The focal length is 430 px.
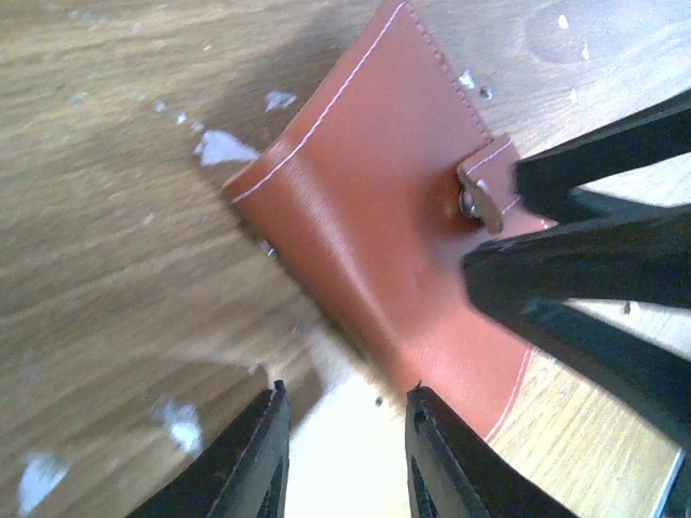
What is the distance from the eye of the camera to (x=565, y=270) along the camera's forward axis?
71mm

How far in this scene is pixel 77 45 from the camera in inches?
2.96

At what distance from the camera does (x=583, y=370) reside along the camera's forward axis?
3.25 inches

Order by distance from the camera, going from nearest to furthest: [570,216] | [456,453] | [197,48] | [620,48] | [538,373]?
1. [456,453]
2. [197,48]
3. [570,216]
4. [538,373]
5. [620,48]

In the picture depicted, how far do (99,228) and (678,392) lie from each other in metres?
0.11

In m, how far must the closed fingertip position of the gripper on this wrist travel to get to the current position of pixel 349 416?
0.02

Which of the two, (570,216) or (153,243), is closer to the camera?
(153,243)

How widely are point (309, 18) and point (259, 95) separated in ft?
0.09

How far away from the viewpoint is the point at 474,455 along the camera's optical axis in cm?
6.3

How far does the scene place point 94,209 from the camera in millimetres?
77

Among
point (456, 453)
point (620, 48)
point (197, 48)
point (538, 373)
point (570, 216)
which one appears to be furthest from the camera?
point (620, 48)

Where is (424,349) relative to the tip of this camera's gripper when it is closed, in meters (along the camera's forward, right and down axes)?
(0.007, 0.019, -0.013)

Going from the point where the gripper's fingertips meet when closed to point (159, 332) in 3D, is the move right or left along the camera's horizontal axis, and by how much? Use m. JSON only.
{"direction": "left", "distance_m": 0.037}

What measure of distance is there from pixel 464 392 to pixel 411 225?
4.8 cm

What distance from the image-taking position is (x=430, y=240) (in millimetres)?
106

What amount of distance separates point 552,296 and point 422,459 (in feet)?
0.13

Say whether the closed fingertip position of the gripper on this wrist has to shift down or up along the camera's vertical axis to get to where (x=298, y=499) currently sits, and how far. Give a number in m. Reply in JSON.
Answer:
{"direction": "down", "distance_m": 0.023}

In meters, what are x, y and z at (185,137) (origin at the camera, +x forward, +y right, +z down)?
(0.087, -0.033, -0.026)

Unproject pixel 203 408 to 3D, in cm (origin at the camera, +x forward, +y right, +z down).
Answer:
(8.9, -2.9, 3.0)

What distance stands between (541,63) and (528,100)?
0.068ft

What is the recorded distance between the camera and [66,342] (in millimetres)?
74

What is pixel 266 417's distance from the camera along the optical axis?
0.08 meters

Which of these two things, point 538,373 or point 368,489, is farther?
point 538,373

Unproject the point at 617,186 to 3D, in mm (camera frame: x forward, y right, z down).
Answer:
(216, 141, -40)

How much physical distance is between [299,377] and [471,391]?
4.7 cm

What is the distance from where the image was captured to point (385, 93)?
9.8cm

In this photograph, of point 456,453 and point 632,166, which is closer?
point 456,453
